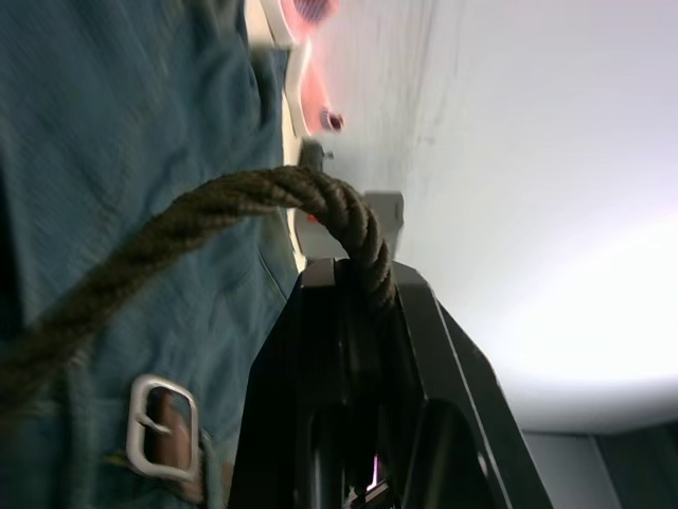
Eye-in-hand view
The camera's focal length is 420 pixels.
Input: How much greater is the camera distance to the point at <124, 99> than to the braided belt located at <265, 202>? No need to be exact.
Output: About 7 cm
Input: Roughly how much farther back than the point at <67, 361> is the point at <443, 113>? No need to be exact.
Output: About 62 cm
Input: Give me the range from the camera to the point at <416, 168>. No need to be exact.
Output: About 79 cm
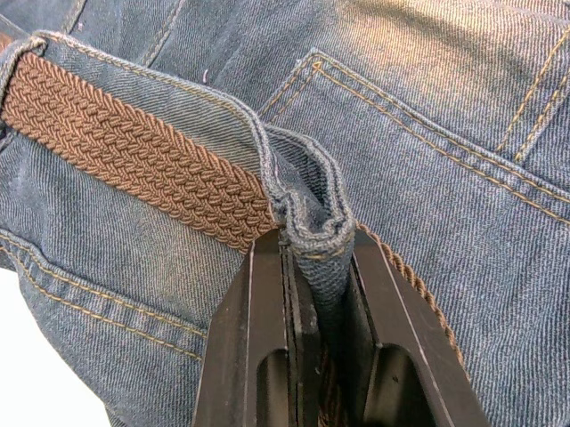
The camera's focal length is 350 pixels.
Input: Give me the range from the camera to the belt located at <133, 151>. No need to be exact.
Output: About 11 cm
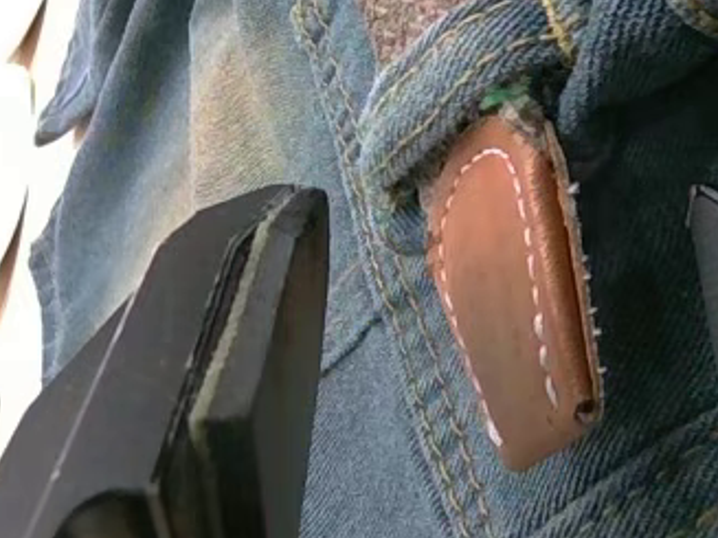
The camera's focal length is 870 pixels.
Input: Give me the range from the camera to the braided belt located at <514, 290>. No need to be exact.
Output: About 9 cm
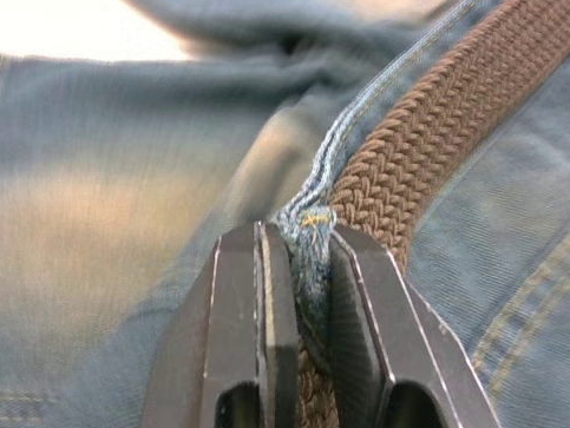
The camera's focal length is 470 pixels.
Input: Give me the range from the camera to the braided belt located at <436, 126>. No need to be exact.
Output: About 13 cm
